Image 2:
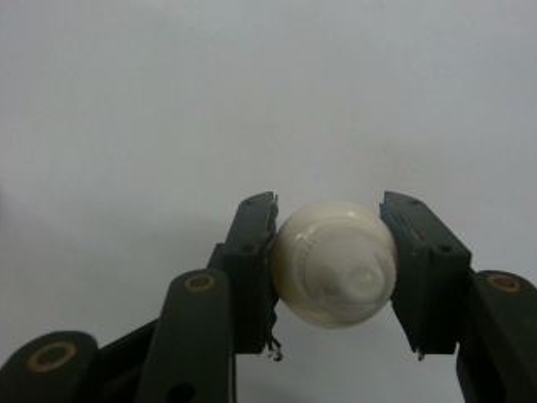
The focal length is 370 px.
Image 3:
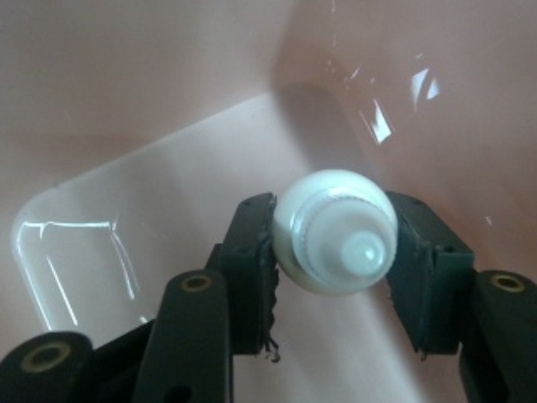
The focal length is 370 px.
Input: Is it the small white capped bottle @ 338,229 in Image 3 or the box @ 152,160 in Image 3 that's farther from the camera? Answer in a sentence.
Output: Comparing the small white capped bottle @ 338,229 in Image 3 with the box @ 152,160 in Image 3, the object at greater depth is the box.
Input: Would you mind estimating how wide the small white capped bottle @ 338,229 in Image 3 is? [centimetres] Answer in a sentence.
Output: Measured across, the small white capped bottle @ 338,229 in Image 3 comes to 2.8 centimeters.
